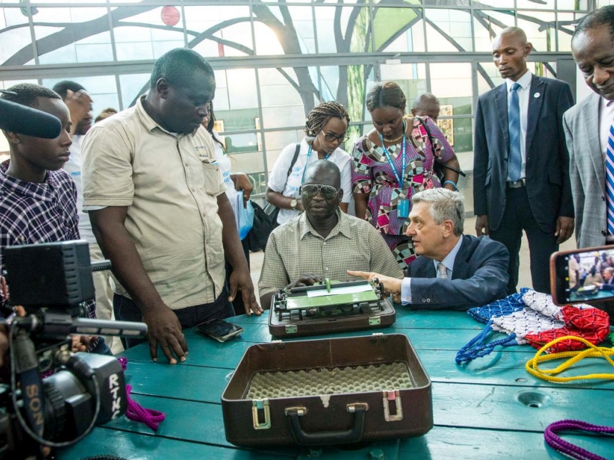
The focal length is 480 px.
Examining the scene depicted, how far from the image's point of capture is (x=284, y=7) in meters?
6.35

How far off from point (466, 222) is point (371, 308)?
237 inches

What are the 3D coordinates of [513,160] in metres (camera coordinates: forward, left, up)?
(3.00, -1.29, 0.44)

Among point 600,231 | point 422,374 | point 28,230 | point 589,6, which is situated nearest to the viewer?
point 422,374

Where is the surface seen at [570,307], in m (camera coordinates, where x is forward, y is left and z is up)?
(1.62, -0.89, -0.26)

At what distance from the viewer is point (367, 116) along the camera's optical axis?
684 centimetres

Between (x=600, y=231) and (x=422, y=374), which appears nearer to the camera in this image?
(x=422, y=374)

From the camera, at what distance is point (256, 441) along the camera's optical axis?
3.45 feet

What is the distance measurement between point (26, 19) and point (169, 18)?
1.55 meters

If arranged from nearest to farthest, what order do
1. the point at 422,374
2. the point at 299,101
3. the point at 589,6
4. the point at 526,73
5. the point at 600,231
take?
1. the point at 422,374
2. the point at 600,231
3. the point at 526,73
4. the point at 299,101
5. the point at 589,6

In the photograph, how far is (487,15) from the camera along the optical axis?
7.40 m

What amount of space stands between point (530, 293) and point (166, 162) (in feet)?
4.84

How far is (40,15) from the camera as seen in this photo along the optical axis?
5.37 m

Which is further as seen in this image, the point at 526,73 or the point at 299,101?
the point at 299,101

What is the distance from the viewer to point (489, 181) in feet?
10.1

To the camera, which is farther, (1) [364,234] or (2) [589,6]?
(2) [589,6]

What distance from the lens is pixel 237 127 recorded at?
6320 millimetres

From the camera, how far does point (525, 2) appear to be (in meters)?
7.54

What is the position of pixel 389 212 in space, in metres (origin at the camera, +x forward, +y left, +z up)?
(2.96, -0.51, 0.11)

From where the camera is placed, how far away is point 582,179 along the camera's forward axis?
2.38 metres

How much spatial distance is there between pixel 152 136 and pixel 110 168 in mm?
222

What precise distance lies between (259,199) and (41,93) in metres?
4.80

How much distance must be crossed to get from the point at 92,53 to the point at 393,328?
5341 millimetres
